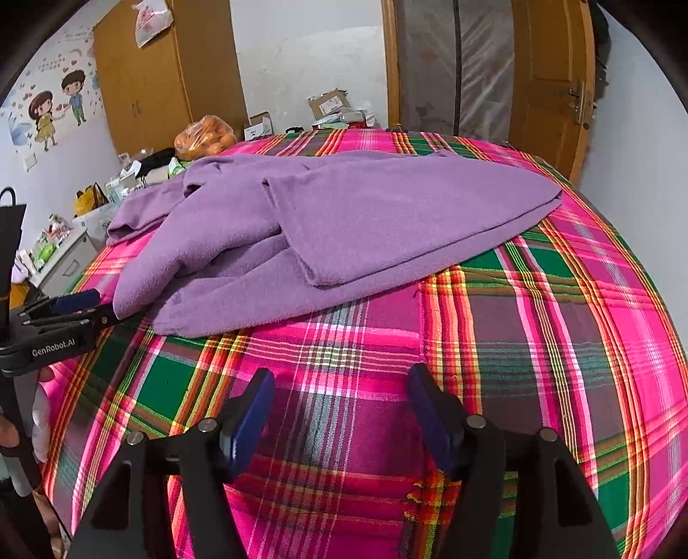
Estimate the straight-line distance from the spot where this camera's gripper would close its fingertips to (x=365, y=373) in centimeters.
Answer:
1.1

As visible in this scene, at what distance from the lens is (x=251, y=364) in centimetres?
13.6

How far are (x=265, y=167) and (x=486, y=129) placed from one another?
6.244 feet

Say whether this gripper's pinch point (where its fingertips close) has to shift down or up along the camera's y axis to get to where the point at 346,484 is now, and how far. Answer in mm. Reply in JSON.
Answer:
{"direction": "down", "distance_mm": 41}

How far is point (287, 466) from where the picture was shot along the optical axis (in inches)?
3.89

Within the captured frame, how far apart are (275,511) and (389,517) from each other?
0.05m

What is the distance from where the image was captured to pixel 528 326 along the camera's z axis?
136mm

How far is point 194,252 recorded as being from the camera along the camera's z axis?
148mm

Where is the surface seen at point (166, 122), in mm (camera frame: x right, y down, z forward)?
(-962, -984, 950)

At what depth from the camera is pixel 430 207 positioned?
204mm

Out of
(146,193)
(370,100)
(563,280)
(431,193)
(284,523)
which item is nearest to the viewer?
(284,523)

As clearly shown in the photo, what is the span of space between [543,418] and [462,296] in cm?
9.2

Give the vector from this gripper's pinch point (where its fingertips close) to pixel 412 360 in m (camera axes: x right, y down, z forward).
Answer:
(0.035, -0.006, 0.002)

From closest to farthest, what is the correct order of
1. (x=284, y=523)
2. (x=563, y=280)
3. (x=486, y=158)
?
1. (x=284, y=523)
2. (x=563, y=280)
3. (x=486, y=158)

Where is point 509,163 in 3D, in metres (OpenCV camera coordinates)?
(0.301, -0.249, 0.353)

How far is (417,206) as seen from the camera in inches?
8.06

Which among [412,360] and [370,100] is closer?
[412,360]

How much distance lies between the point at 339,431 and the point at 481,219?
19.8 centimetres

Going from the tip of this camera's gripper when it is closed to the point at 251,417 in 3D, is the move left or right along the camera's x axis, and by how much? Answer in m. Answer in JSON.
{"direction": "left", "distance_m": 0.033}

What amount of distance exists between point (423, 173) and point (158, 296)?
0.817 ft

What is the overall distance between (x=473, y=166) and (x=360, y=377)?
0.889ft

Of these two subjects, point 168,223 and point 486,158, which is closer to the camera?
point 168,223

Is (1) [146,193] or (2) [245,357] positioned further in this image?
(1) [146,193]

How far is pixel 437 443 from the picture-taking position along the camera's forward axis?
7.4cm

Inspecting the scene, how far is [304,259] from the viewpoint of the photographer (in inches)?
5.91

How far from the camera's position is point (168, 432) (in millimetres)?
108

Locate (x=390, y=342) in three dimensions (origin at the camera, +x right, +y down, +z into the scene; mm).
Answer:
(26, 22, 139)
